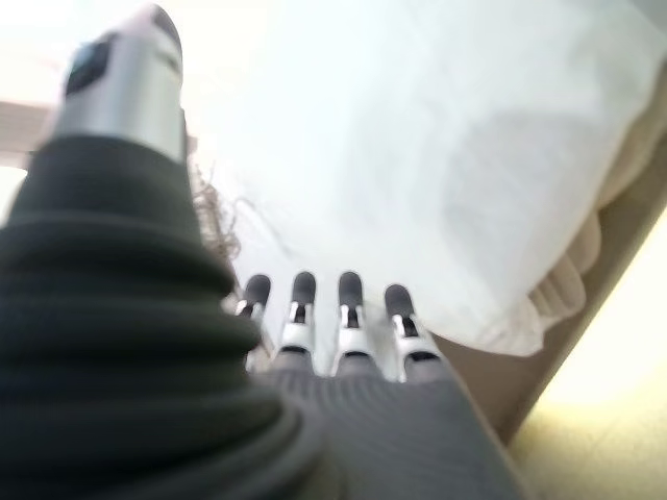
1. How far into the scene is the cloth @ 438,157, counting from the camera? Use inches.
Approx. 12.8 in
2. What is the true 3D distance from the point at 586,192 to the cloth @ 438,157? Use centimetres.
Approx. 13.0 cm
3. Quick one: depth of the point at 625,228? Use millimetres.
Approx. 345 mm
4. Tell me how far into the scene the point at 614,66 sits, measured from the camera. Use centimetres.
Approx. 23.8 cm
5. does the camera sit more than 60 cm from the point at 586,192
No
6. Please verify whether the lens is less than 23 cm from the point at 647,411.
No
